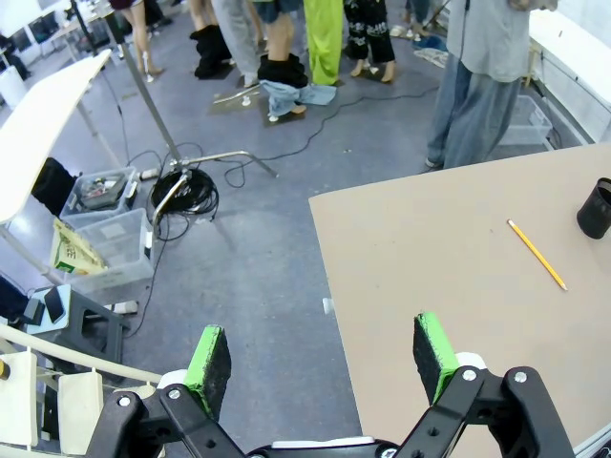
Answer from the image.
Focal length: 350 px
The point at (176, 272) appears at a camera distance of 168 cm.
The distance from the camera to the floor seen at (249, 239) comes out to 173 cm.
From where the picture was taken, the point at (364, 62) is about 243 cm away.
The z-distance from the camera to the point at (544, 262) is 52 cm.
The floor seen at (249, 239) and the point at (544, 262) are 141 cm apart.
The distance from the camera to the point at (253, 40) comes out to 234 cm.
